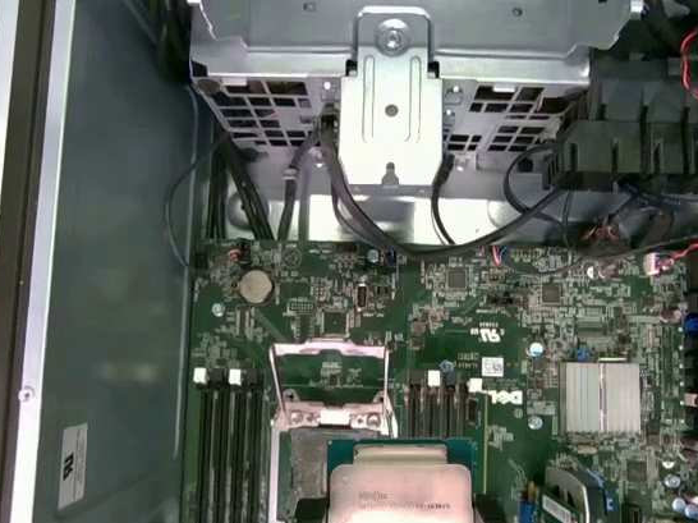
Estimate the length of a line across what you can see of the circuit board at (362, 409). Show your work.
Actual span ≈ 29.9 cm
Opposite edges: (188, 406), (682, 415)
Span in pixels = √((682 − 188)² + (415 − 406)²) = 494 px
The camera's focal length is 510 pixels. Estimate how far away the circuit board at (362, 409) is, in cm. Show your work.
Distance from the camera = focal length × actual span ÷ span in pixels = 510 × 29.9 ÷ 494 = 30.9 cm
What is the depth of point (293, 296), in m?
0.312
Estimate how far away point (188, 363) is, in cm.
30.9
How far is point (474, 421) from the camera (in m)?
0.287
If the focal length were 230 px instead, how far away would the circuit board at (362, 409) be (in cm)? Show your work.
Distance from the camera = focal length × actual span ÷ span in pixels = 230 × 29.9 ÷ 494 = 13.9 cm
